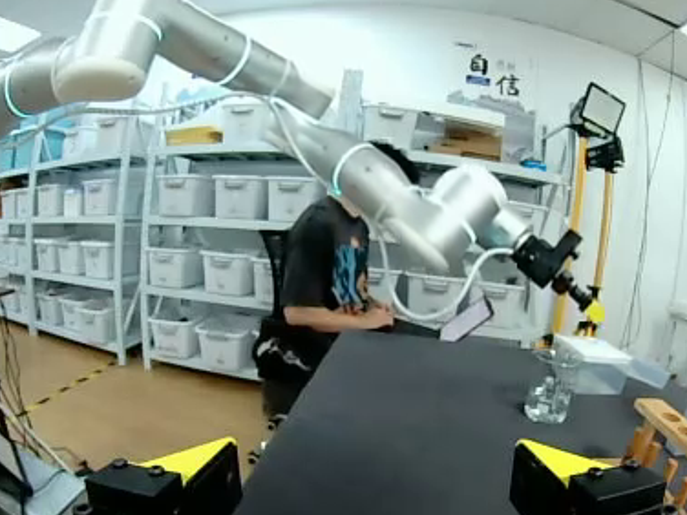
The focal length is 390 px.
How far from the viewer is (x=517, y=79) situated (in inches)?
87.10

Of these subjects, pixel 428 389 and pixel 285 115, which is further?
pixel 285 115

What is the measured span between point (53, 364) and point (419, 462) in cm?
268.8

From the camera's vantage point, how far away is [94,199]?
2.198 meters

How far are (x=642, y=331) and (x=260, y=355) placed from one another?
100.89 inches

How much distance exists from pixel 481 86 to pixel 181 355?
2.524 meters

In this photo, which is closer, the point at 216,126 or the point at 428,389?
the point at 428,389

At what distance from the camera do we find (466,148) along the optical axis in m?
2.043

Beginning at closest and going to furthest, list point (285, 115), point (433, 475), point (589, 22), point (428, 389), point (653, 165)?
point (433, 475)
point (428, 389)
point (285, 115)
point (589, 22)
point (653, 165)

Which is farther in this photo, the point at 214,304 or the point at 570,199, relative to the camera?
the point at 214,304

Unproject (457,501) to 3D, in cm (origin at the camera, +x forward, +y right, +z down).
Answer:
(25.9, 9.1, 19.8)

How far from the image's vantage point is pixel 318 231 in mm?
1230

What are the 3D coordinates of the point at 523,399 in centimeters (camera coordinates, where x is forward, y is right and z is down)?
(47.2, 25.2, 19.4)

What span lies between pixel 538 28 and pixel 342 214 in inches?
87.22

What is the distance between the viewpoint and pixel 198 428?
5.298 feet

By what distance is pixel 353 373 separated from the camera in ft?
1.779

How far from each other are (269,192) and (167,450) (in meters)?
1.350

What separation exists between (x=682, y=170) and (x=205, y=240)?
139.34 inches

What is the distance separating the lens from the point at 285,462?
1.007 ft

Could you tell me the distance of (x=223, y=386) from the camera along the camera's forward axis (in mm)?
2109

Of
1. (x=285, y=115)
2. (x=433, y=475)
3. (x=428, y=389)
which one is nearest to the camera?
(x=433, y=475)

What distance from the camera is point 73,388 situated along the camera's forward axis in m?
1.748

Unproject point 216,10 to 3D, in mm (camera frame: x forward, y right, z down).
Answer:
(2480, -1030, -1983)
